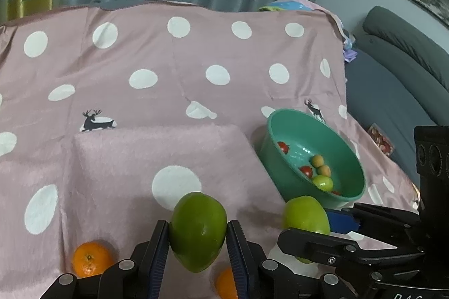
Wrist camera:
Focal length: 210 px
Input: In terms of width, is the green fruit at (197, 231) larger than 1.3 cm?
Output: Yes.
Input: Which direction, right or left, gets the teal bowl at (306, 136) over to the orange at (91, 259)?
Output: Left.
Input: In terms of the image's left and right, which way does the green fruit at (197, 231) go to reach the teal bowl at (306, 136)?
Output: Right.
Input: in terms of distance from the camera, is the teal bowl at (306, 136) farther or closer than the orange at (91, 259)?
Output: Farther.
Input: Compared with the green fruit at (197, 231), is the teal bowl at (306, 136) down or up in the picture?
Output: Up.
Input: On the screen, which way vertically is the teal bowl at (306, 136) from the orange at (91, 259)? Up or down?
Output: Up.
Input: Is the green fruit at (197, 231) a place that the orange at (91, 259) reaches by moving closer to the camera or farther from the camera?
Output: Closer.
